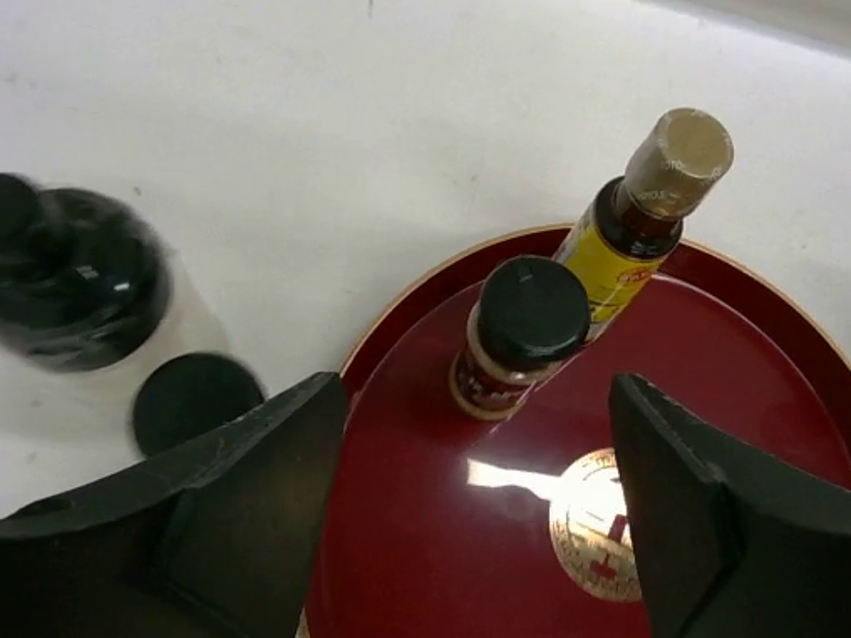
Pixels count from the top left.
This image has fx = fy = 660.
Is the gripper pointing at the round black-capped jar at (528, 322) tightly enough, meaning within 3 centimetres? (yes/no) -> No.
Is the yellow-labelled bottle less than 8 centimetres from the gripper's fingertips? (yes/no) -> No.
How far must the jaws travel forward to reach the level of the round black-capped jar at (528, 322)? Say it as you would aloud. -> Six centimetres.
tool tip to the tray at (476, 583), distance please
Say it as you would aloud. -> Eighteen centimetres.
